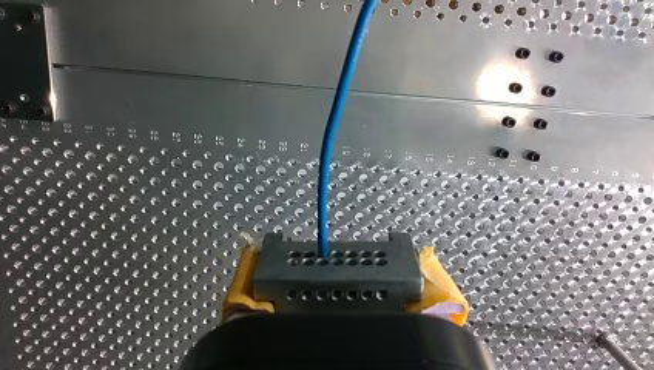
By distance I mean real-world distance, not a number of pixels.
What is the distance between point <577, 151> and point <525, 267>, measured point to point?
12.5 cm
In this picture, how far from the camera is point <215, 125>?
43.1 cm
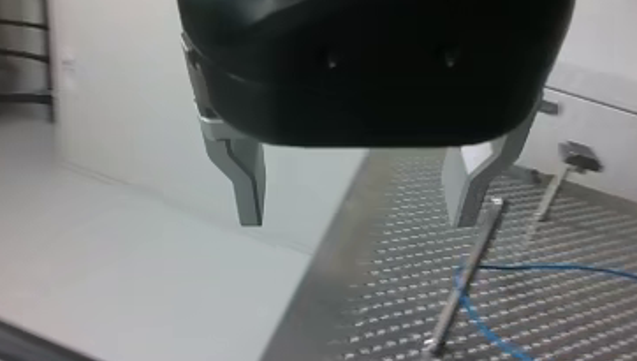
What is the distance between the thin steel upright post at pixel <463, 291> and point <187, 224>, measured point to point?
130.7 cm
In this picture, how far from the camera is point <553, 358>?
48.9 cm
